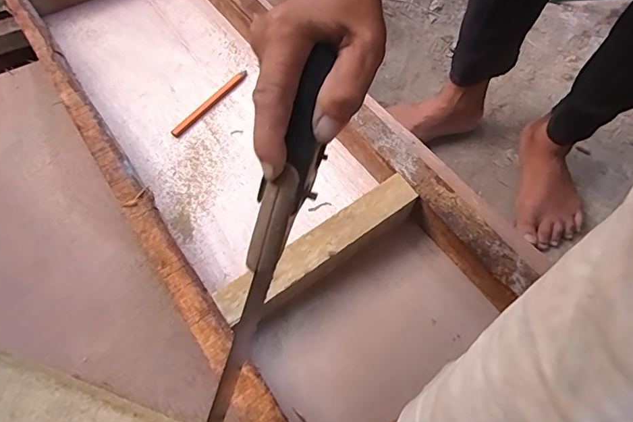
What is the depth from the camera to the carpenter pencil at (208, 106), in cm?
62.8
